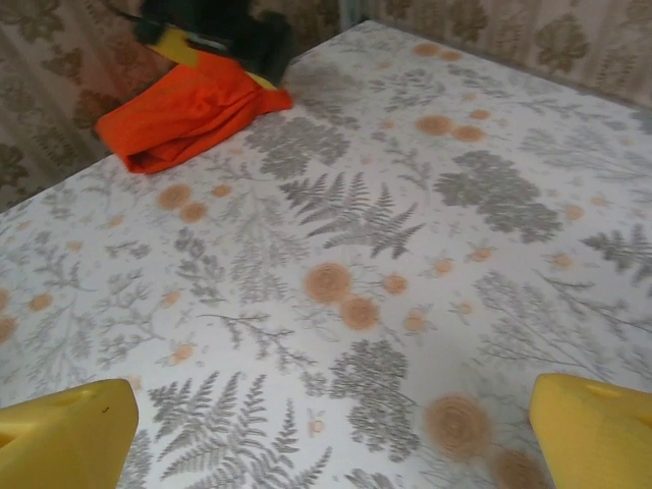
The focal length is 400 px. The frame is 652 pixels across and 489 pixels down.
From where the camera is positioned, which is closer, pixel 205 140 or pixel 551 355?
pixel 551 355

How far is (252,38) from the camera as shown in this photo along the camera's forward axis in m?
0.345

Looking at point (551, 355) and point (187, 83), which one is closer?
point (551, 355)

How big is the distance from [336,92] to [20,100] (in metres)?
0.394

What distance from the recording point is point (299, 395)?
284 millimetres

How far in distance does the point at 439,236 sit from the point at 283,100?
285 millimetres

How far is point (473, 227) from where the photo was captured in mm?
356

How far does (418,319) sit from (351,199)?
0.478 feet

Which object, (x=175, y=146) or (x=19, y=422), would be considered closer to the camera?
(x=19, y=422)

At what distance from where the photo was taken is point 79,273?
39.0 cm

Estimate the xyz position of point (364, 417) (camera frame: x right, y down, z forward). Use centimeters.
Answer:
(2.4, 11.7, 26.8)

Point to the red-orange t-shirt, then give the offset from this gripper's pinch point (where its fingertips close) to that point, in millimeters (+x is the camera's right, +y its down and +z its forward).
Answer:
[188,116], offset (-169, -188, 381)

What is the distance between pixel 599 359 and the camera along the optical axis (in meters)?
0.270

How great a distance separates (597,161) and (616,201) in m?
0.055

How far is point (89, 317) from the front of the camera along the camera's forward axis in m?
0.354

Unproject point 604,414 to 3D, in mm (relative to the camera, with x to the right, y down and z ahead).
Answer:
(50, 31, 71)

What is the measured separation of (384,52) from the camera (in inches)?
22.85

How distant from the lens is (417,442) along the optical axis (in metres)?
0.254
